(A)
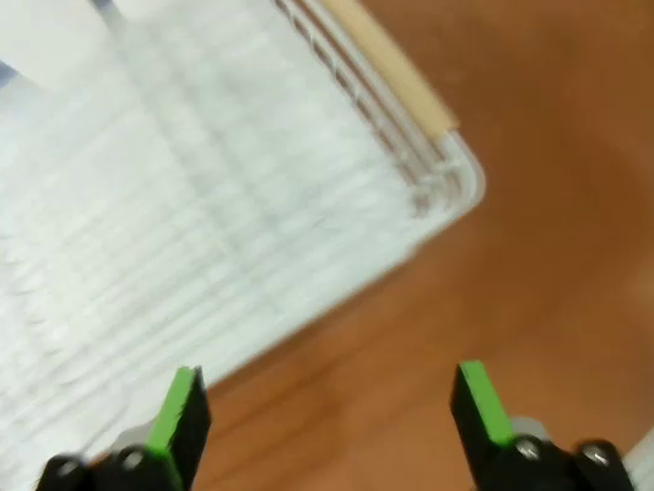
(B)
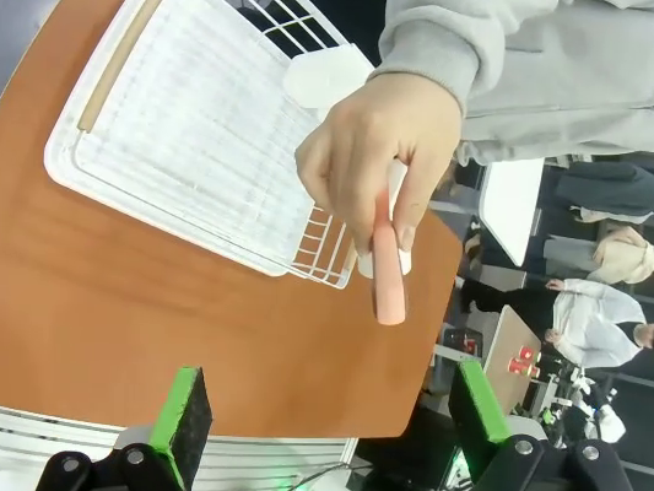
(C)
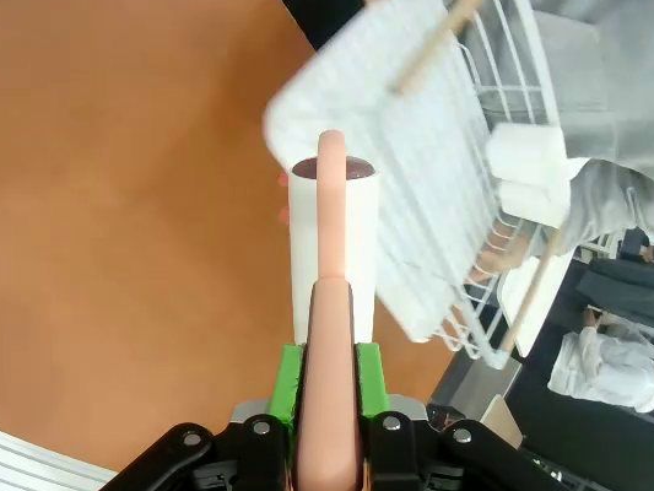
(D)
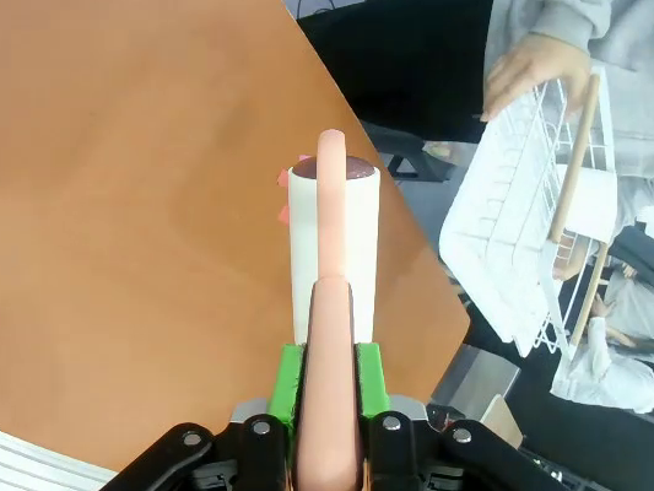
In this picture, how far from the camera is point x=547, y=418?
about 3899 millimeters
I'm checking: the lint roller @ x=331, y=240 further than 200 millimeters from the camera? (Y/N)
N
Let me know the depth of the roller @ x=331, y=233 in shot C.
about 168 millimeters
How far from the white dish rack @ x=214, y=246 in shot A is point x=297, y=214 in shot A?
about 63 millimeters
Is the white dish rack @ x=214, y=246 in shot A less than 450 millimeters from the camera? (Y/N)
Y
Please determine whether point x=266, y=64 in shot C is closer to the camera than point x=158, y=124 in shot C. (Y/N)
N
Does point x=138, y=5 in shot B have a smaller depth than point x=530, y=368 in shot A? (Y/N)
N
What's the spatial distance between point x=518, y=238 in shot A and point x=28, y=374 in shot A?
about 400 millimeters
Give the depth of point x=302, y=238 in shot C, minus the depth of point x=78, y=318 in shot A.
-103 millimeters
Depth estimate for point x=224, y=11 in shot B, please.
about 552 millimeters
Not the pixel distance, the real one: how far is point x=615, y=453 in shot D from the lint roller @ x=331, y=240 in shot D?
about 4680 millimeters
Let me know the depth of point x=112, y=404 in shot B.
about 510 millimeters
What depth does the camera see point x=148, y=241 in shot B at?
about 527 millimeters
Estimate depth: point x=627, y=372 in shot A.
about 314 millimeters
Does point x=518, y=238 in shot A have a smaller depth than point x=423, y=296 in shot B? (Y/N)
Y
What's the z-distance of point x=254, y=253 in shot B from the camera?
about 659 millimeters
